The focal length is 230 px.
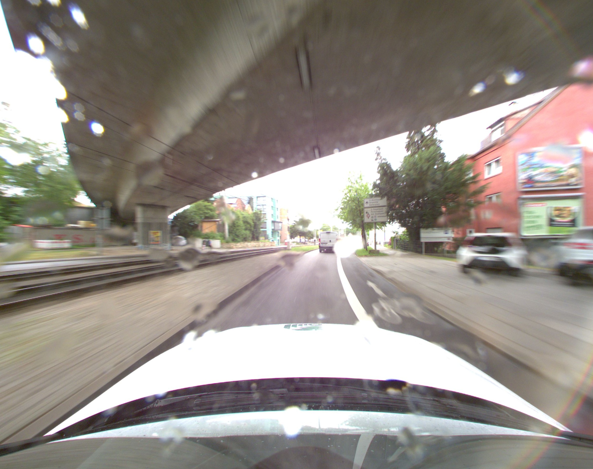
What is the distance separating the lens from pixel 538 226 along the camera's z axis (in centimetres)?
1635

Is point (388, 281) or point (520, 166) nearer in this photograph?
point (388, 281)

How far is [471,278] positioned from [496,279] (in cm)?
62

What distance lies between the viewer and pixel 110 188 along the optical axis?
33633 mm

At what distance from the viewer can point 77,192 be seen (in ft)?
136

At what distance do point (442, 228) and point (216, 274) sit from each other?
1677 centimetres

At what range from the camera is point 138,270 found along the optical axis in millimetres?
10798

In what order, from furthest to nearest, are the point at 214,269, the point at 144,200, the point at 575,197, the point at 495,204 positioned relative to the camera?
the point at 144,200
the point at 495,204
the point at 575,197
the point at 214,269

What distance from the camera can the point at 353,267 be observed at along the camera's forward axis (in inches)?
454

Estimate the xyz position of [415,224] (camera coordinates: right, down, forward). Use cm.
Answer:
(894, -72, 1742)

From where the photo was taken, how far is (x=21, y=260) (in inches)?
695

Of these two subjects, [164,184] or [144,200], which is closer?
[164,184]

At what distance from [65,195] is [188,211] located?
23598 millimetres

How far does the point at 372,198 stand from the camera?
2011 cm

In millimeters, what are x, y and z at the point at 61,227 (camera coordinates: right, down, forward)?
(-36757, -1161, 37178)

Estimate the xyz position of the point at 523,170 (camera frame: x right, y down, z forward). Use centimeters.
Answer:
(1625, -451, 1652)

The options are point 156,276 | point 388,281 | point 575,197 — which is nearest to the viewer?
point 388,281

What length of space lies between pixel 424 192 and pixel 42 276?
2346cm

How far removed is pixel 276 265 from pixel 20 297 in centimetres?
819

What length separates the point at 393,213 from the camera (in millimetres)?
17881

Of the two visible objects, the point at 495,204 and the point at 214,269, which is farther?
the point at 495,204

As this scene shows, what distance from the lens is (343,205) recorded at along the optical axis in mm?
24767

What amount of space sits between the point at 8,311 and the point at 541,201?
26.3 m
